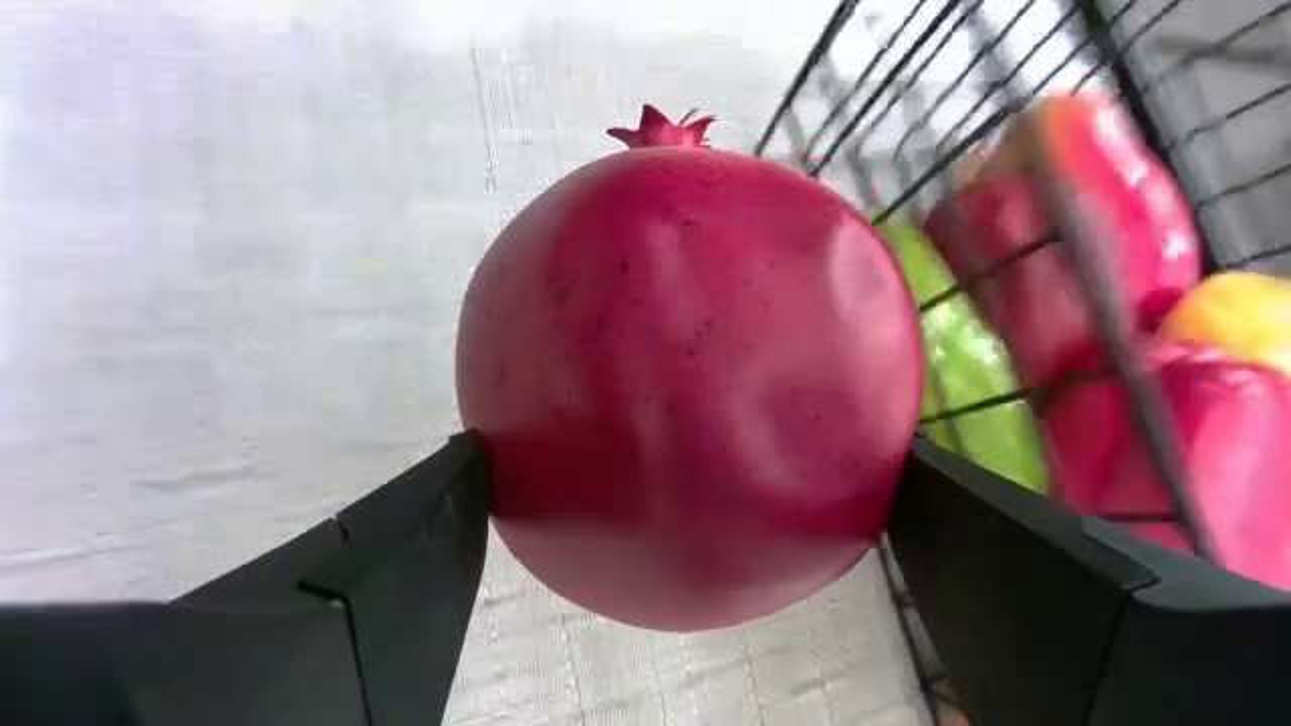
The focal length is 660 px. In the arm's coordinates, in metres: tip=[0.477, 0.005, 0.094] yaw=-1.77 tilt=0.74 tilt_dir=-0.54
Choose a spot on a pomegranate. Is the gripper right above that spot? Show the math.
Pomegranate: pixel (686, 394)
Going straight down, the gripper lands at: (706, 474)
Error right in the picture ≈ -0.014 m
Error up in the picture ≈ 0.004 m
Picture right, in the arm's axes = (cos(yaw), sin(yaw)) = (cos(-1.77), sin(-1.77)) = (-0.198, -0.980)
Picture up, in the arm's axes = (-sin(yaw), cos(yaw)) = (0.980, -0.198)
Move = error right · picture right + error up · picture up = -0.014 · (-0.198, -0.980) + 0.004 · (0.980, -0.198) = (0.007, 0.013) m
New position = tip + move = (0.477, 0.005) + (0.007, 0.013) = (0.484, 0.018) m
Distance to move = √(0.007² + 0.013²) = 0.015 m
Lined up (within 0.02 m)? 0.015 < 0.02, so yes
